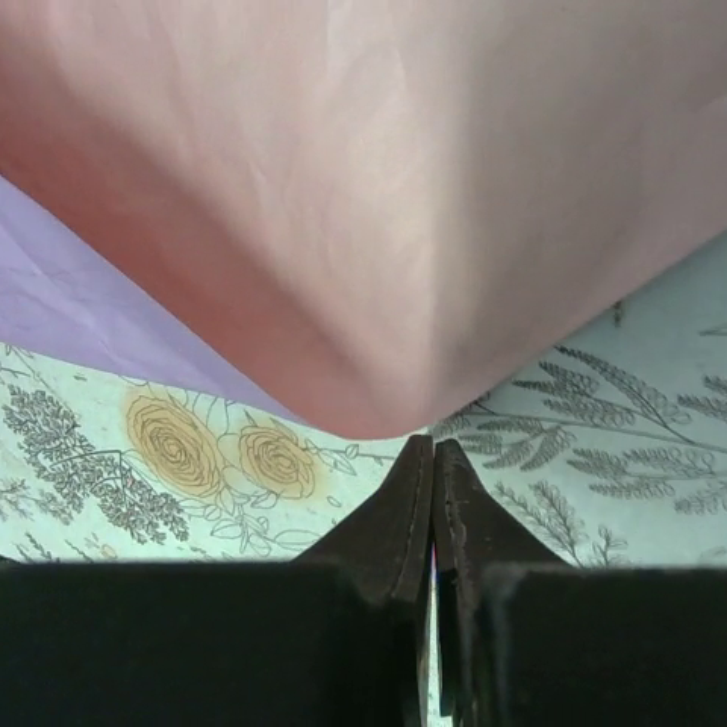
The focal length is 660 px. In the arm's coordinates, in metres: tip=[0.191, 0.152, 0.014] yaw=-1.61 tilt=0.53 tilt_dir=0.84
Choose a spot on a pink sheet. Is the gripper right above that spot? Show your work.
Pink sheet: at (386, 180)
Where the gripper would land: (451, 429)
Error right in the image ≈ -0.011 m
Error up in the image ≈ 0.059 m
Image right, in the arm's axes = (cos(yaw), sin(yaw)) = (cos(-1.61), sin(-1.61)) = (-0.039, -0.999)
Image up, in the arm's axes = (-sin(yaw), cos(yaw)) = (0.999, -0.039)
Move = error right · image right + error up · image up = -0.011 · (-0.039, -0.999) + 0.059 · (0.999, -0.039) = (0.059, 0.009) m
Goal = tip + move = (0.191, 0.152) + (0.059, 0.009) = (0.250, 0.161) m
Length of the move = √(0.059² + 0.009²) = 0.060 m
Lined up (within 0.02 m)? 0.060 ≥ 0.02, so no
